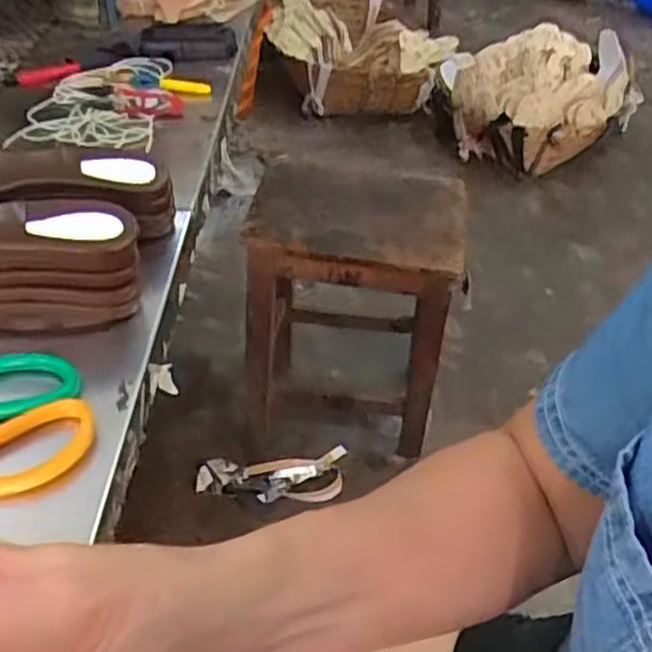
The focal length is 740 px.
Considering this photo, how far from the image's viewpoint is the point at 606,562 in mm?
242

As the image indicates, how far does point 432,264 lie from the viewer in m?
1.039

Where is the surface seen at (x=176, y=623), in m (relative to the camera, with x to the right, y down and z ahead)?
(-0.044, 0.088, 0.217)

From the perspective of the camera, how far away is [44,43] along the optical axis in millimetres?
880

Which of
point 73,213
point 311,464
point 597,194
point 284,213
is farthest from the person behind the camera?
point 597,194

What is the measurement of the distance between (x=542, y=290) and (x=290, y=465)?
0.734 meters

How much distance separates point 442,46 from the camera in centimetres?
220.8

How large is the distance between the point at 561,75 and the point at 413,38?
446mm

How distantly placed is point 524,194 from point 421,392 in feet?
2.902

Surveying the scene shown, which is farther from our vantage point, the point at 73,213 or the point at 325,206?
the point at 325,206

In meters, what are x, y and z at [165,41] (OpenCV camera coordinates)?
(-0.175, -0.310, 0.818)

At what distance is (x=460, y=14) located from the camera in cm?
268.9

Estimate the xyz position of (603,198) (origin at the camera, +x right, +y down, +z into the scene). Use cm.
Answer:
(72.7, -33.3, 192.8)

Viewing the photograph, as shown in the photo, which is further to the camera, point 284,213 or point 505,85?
point 505,85

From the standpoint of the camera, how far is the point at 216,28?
84.9 centimetres

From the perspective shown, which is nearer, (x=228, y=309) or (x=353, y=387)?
(x=353, y=387)

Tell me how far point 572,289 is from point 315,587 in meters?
1.562

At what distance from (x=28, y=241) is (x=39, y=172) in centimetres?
9.9

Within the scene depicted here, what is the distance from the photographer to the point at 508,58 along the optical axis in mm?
2075

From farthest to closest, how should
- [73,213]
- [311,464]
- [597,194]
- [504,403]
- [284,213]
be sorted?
[597,194] → [504,403] → [311,464] → [284,213] → [73,213]

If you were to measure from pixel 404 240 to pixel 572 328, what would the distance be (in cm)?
73.0

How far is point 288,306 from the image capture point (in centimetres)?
136.6

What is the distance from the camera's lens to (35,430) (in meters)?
0.433
